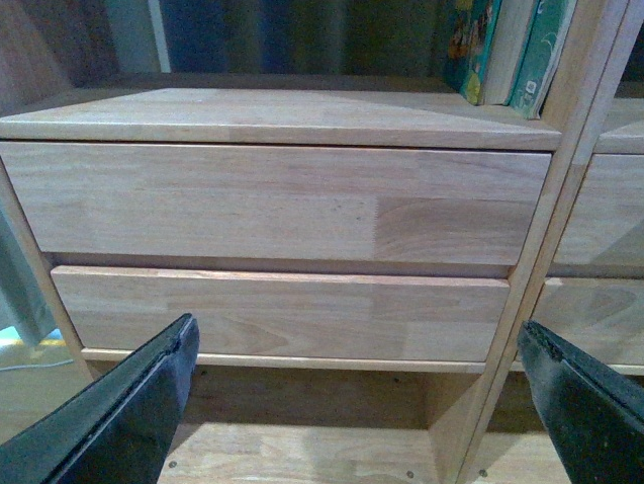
Question: How far does the drawer fronts near (282, 202) lie from the point of view of this shot (inches)? A rough figure will do. Use a full sentence.
Answer: The drawer fronts near (282, 202) sits 17 in from the camera.

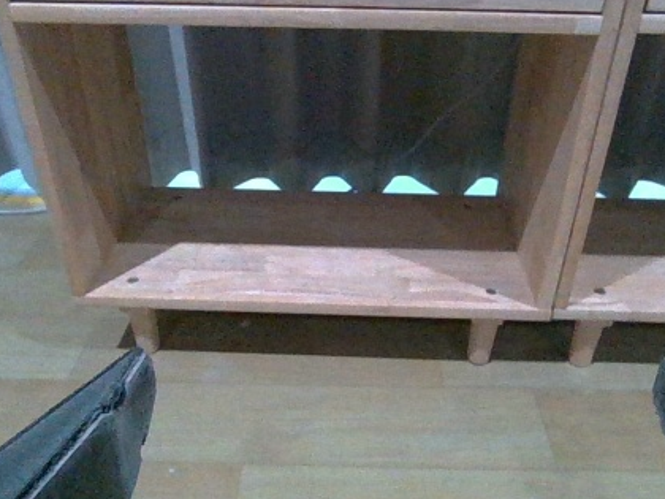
Question: How far does the spot at (325, 411) lie from the point of view of this shot (inches)? A rough figure will do. Use a full sentence.
Answer: The spot at (325, 411) sits 31 in from the camera.

